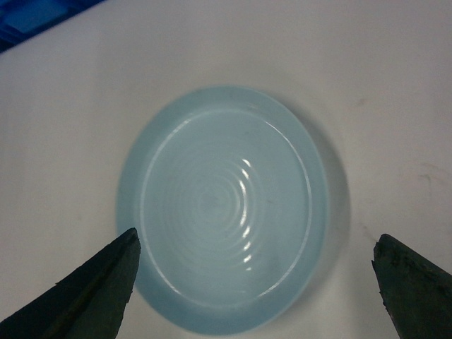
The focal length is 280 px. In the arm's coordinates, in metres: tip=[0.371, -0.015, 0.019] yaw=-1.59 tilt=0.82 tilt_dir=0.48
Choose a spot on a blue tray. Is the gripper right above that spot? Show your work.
Blue tray: pixel (226, 205)
Going straight down, the gripper lands at: (312, 234)
Offset right in the picture ≈ -0.066 m
Offset up in the picture ≈ 0.021 m
Picture right, in the arm's axes = (cos(yaw), sin(yaw)) = (cos(-1.59), sin(-1.59)) = (-0.019, -1.000)
Picture up, in the arm's axes = (-sin(yaw), cos(yaw)) = (1.000, -0.019)
Move = offset right * picture right + offset up * picture up = -0.066 * (-0.019, -1.000) + 0.021 * (1.000, -0.019) = (0.022, 0.066) m
New position = tip + move = (0.371, -0.015) + (0.022, 0.066) = (0.393, 0.051) m
Length of the move = sqrt(0.022^2 + 0.066^2) = 0.070 m
Lined up (within 0.02 m)? 0.070 >= 0.02, so no
